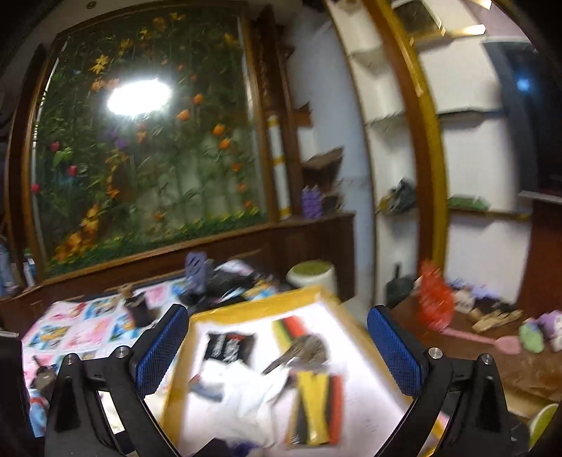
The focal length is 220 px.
Q1. Can you tell how far the striped pack near (316,405) is from the camera? Tell me briefly.
A1. I'd say 0.16 meters.

Q2. What's the range from the camera to point (182,403)? Tell me briefly.
A2. Maybe 0.19 meters.

Q3. ok so point (240,346) and point (227,215), which one is further away from the camera in this shot
Tell me briefly.
A3. Point (227,215) is further.

